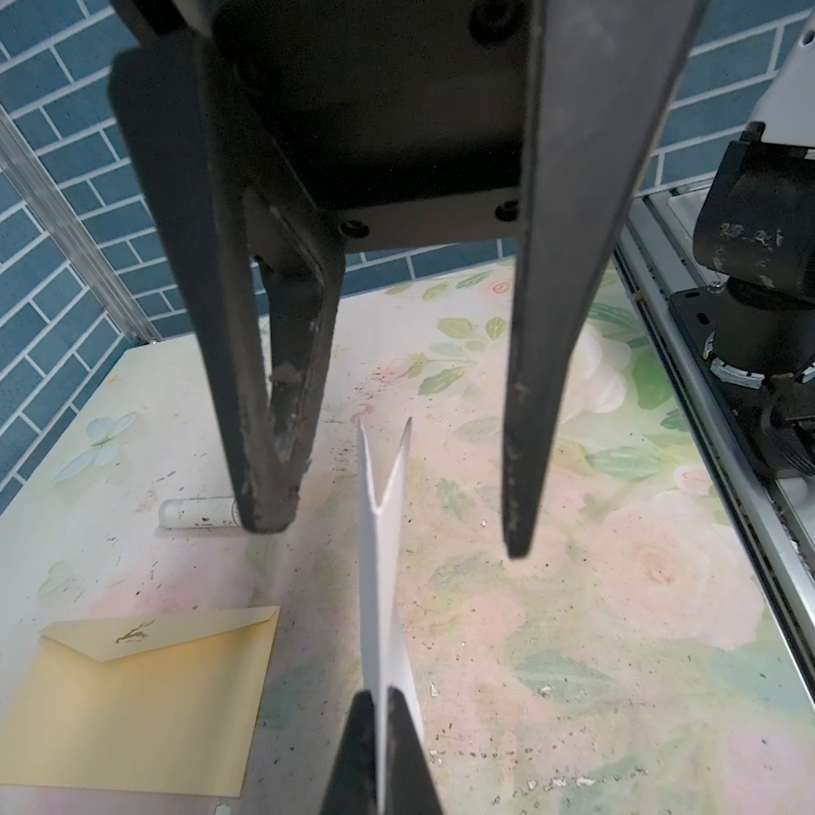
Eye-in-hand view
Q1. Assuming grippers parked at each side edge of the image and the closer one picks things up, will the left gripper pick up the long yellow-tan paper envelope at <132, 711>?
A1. Yes.

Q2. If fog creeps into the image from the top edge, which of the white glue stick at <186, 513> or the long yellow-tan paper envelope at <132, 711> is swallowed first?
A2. The white glue stick.

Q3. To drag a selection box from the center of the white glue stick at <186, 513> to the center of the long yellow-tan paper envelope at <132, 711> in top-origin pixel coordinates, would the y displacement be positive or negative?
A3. Positive.

